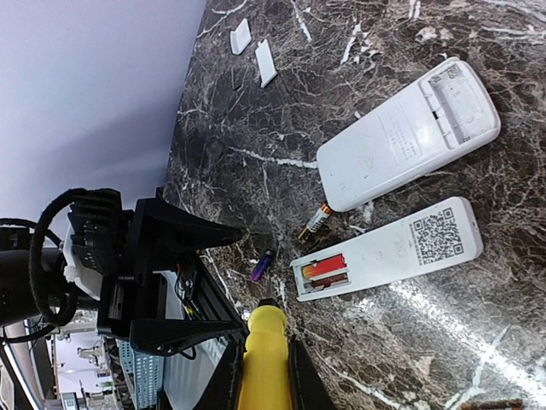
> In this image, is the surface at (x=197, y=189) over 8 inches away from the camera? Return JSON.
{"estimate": true}
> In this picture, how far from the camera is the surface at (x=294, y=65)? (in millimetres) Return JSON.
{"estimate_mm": 271}
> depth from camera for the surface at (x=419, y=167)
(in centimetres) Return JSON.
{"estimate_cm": 15}
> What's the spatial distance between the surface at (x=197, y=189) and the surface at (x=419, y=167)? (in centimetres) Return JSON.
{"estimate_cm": 36}
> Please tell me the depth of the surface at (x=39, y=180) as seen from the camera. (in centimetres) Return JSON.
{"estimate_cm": 50}
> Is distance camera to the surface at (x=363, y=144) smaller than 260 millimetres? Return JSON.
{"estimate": true}
